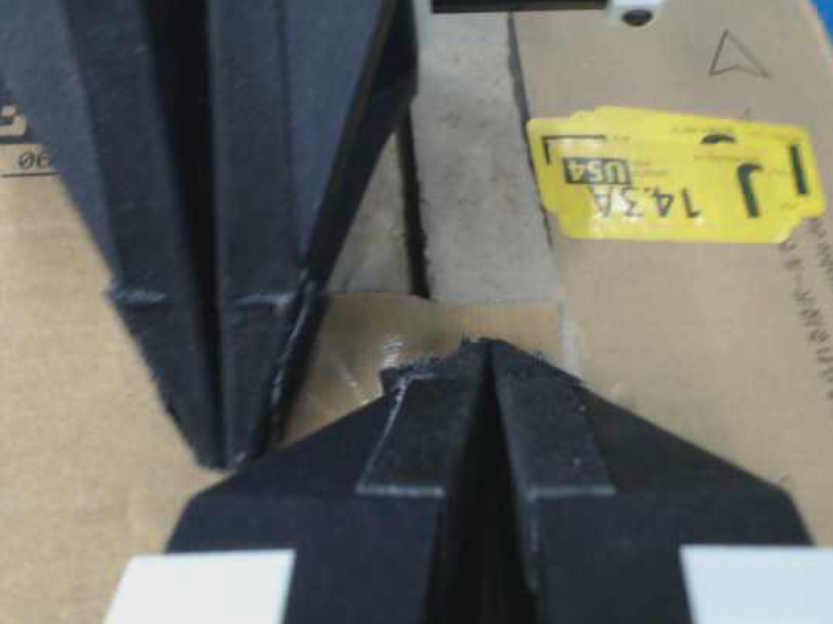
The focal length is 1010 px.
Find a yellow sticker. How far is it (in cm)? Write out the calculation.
Location: (624, 174)
Edge pixels: (536, 171), (818, 178)
Size in pixels = √((818 − 536)² + (178 − 171)²) = 282 px
Real size ≈ 6.1 cm
Distance from the camera = focal length × real size ÷ size in pixels = 1010 × 6.1 ÷ 282 = 21.8 cm
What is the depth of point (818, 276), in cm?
19.9
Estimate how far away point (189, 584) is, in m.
0.081
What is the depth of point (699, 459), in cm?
11.0
